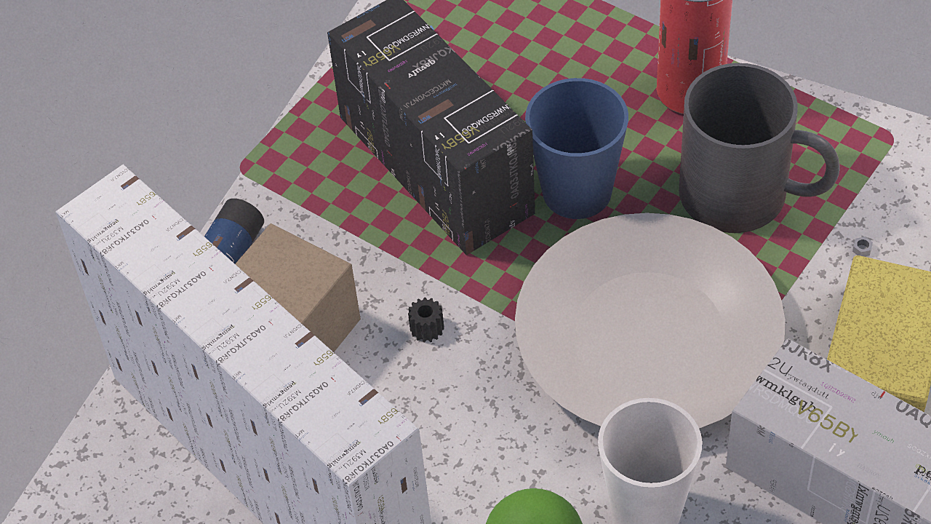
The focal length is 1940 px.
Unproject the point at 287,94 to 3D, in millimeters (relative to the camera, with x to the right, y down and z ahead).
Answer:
(-257, -241, 2797)

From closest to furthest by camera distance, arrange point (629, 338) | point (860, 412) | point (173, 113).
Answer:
point (860, 412), point (629, 338), point (173, 113)

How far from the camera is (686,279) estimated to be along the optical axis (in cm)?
141.4

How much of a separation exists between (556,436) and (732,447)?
0.125m

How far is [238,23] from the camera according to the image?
288.6cm

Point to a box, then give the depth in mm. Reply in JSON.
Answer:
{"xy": [237, 370], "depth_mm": 1156}

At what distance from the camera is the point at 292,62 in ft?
9.298

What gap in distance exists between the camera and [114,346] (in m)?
1.333

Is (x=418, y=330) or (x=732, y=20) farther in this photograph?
(x=732, y=20)

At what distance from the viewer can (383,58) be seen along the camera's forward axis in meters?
1.429

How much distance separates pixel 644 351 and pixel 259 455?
310 millimetres

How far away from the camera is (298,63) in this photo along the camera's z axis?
283.2 cm

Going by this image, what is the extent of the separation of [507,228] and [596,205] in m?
0.068

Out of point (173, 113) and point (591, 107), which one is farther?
point (173, 113)

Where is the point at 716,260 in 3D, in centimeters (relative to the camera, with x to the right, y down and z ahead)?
(18.2, -0.1, 141.1)

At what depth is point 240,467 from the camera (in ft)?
4.167

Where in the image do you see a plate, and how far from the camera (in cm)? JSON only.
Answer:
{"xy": [648, 317], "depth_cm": 139.6}

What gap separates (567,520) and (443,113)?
1.062 ft

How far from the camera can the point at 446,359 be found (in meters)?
1.389
